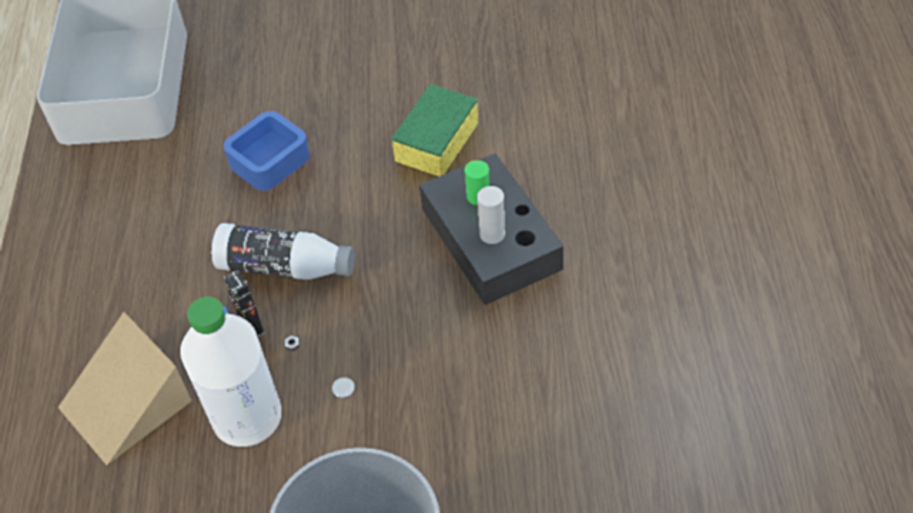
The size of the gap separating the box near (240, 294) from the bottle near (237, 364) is 5.2cm.
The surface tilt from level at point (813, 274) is 0 deg.
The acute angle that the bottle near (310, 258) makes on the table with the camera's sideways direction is 11 deg.
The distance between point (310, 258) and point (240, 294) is 9.7cm.
